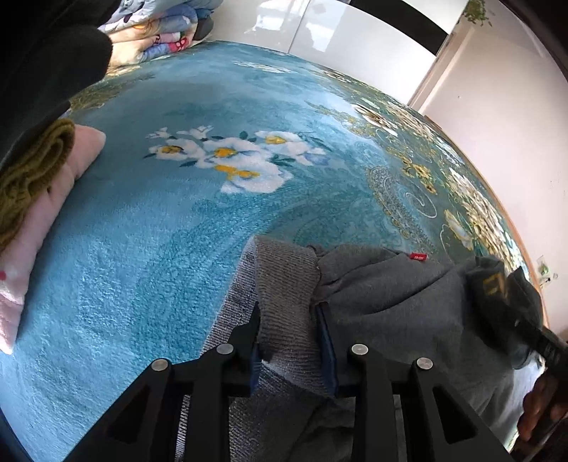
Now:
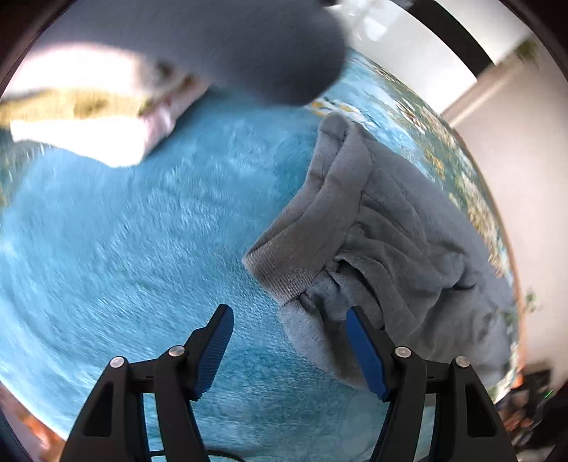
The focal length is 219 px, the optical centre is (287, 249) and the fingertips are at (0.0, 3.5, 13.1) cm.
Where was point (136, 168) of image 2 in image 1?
[15, 352]
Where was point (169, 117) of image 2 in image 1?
[9, 292]
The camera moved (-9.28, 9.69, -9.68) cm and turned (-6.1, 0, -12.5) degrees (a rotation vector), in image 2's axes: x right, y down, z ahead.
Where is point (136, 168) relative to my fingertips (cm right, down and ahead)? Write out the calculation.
Match in image 1: (15, 352)
Lens distortion: too large to triangulate
Estimated depth ~ 14.5 cm
Right of the camera ~ -12.9 cm
Down from the camera ~ -6.9 cm
Offset = (right, down, depth) - fingertips = (-12.9, -6.9, 14.5) - (0.0, 3.5, 13.1) = (-12.9, -10.4, 1.4) cm
Between the fingers? no
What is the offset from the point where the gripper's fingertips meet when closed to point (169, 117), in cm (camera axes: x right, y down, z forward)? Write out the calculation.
Match in image 1: (9, 292)
Lens distortion: too large to triangulate
Estimated depth ~ 14.5 cm
Right of the camera ~ -10.3 cm
Down from the camera ~ -11.5 cm
Offset = (right, down, depth) - fingertips = (-10.3, -11.5, 14.5) - (0.0, 3.5, 13.1) = (-10.3, -15.0, 1.4) cm
Between the fingers? no
